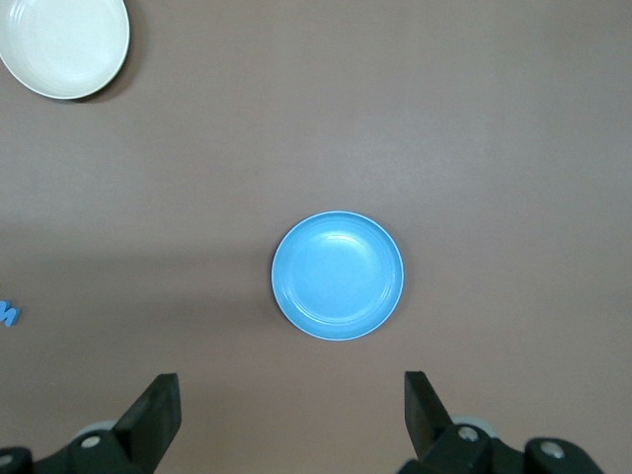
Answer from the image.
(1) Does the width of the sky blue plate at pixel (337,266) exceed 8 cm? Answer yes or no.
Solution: yes
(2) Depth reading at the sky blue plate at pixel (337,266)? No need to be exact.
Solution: 59 cm
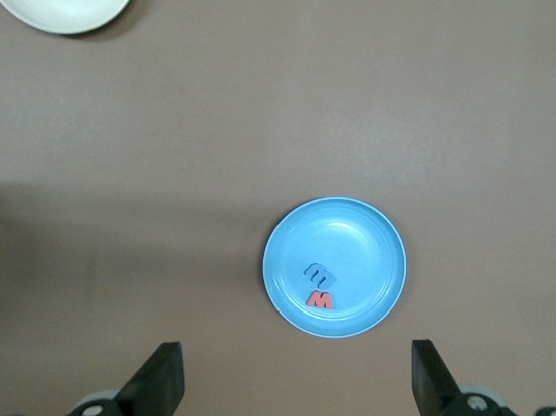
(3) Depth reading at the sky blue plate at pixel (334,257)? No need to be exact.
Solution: 55 cm
